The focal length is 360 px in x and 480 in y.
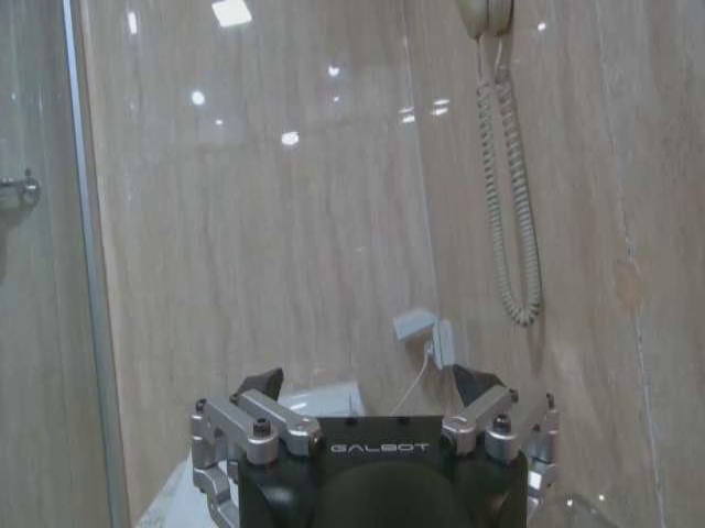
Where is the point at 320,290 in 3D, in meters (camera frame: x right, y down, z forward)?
(-0.089, 0.040, 0.861)

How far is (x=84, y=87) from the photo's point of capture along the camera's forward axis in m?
0.869

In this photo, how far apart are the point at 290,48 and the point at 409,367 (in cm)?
65.7

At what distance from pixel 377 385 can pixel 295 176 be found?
1.411 feet

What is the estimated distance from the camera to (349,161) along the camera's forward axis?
0.865 metres

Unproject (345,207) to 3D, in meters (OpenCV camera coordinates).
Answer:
(-0.028, -0.112, 0.862)

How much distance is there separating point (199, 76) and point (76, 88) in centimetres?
29.7

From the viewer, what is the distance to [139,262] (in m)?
0.869

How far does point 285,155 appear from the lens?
0.872m

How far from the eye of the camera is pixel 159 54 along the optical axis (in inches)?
34.68

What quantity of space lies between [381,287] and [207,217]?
17.57 inches

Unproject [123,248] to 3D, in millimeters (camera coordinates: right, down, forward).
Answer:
(-576, -39, 869)

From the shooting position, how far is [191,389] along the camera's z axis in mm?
880

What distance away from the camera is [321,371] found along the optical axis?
0.857 metres

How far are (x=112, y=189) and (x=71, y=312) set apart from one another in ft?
0.793

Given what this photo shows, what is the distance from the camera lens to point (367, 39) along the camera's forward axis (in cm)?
87.3

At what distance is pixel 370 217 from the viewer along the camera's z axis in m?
0.861

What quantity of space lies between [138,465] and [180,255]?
1.327ft
